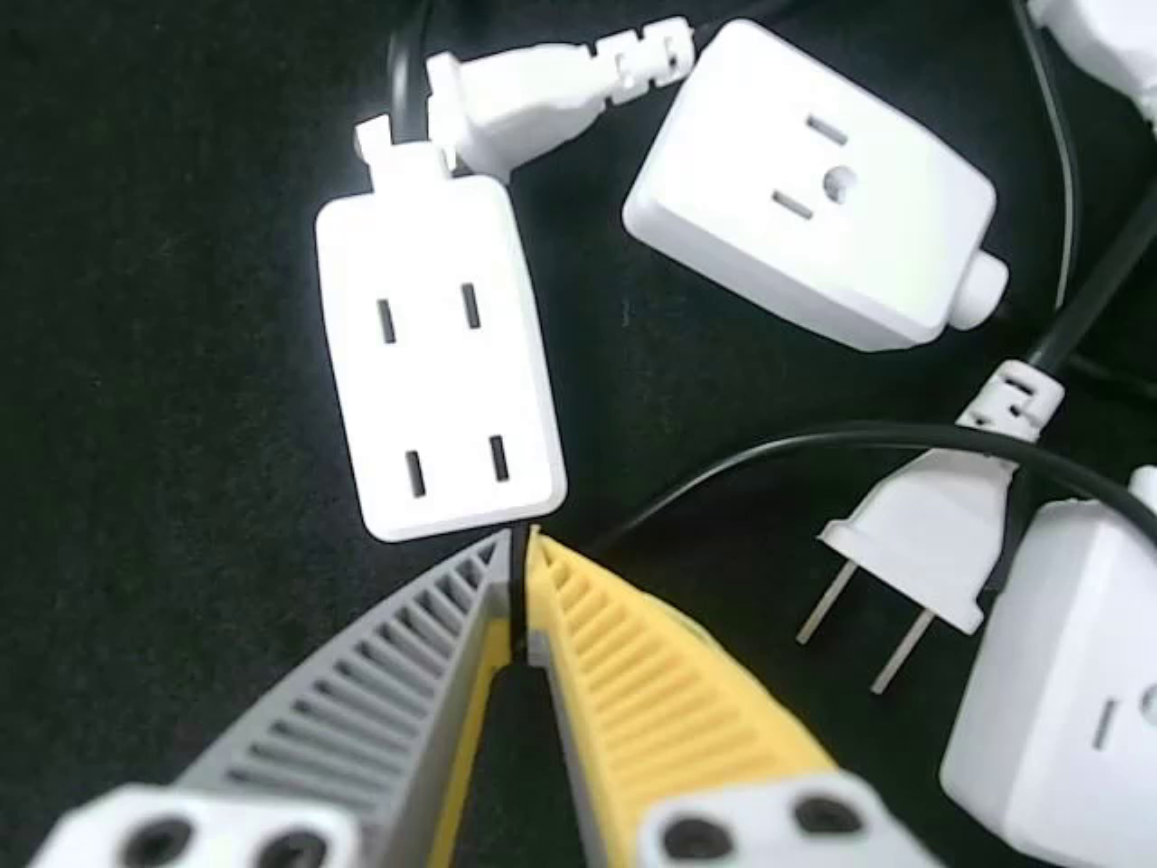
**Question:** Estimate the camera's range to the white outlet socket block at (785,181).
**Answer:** 11.2 centimetres

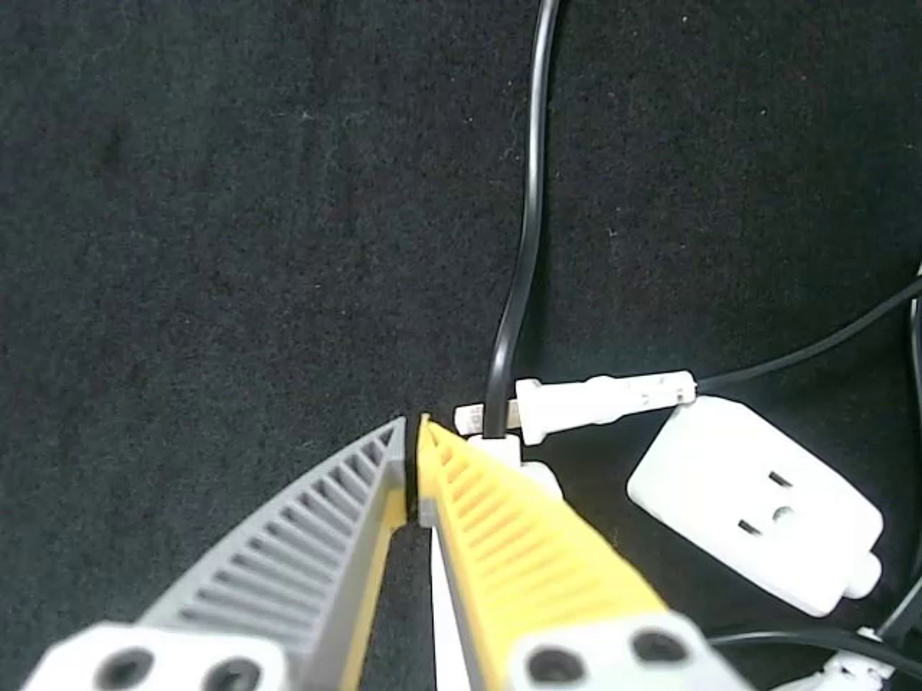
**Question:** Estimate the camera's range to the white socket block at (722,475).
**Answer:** 13.5 centimetres

